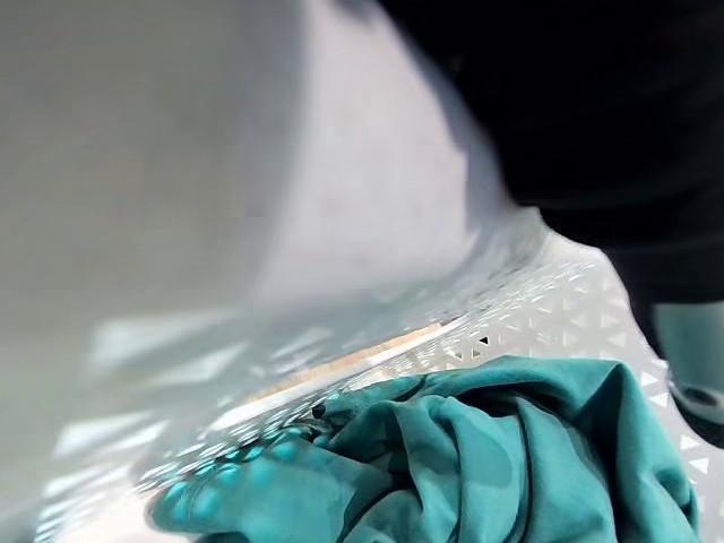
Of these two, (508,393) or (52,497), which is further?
(508,393)

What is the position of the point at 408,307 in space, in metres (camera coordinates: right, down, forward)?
(0.008, 0.005, 0.073)

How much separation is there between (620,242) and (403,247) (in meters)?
0.034

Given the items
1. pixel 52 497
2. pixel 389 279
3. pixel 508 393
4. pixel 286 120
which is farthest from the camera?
pixel 508 393

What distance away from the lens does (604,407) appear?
0.117 m

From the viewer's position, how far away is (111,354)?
55mm

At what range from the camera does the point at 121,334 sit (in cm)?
5.3

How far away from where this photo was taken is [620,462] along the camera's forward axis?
10.7 centimetres

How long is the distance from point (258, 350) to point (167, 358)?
0.068 feet

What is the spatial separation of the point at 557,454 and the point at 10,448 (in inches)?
5.33

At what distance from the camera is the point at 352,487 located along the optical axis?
0.399 feet

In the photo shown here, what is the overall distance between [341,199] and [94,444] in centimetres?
8.4

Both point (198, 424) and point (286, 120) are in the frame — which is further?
point (198, 424)

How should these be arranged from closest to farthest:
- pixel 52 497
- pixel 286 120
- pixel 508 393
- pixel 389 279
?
pixel 286 120 → pixel 389 279 → pixel 52 497 → pixel 508 393

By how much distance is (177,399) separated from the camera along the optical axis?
0.255ft

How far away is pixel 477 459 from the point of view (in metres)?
0.103

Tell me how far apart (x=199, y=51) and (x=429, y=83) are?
28mm

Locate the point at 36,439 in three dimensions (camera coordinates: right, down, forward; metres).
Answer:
(-0.063, 0.029, 0.064)

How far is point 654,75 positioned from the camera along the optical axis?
37 millimetres

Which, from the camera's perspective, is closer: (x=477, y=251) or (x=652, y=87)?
(x=652, y=87)

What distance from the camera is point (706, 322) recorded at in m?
0.061

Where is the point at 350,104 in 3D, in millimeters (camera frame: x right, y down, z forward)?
(-2, -19, 37)

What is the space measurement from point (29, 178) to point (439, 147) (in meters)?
0.048
